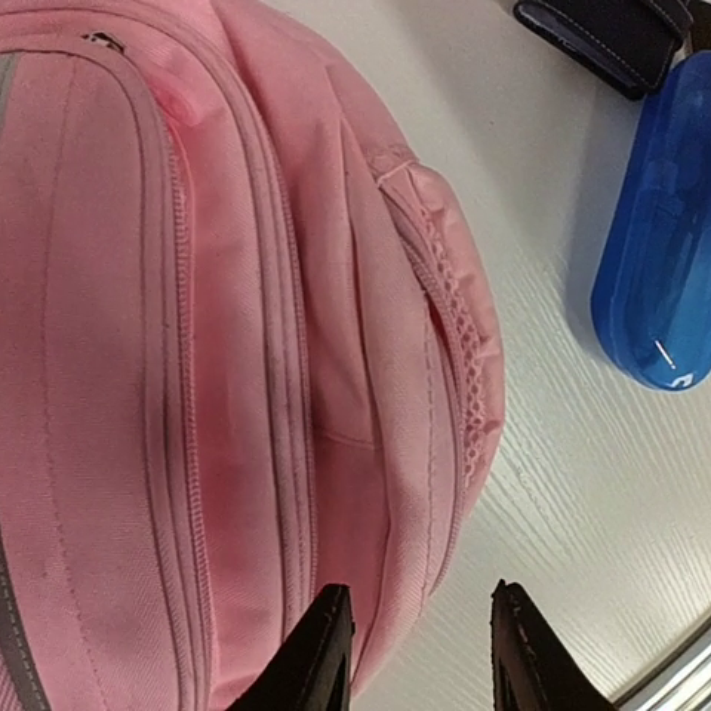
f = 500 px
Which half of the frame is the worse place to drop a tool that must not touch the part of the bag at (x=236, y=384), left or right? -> Left
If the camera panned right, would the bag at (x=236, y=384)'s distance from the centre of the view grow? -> Yes
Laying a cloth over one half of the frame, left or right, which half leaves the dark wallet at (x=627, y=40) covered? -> Right
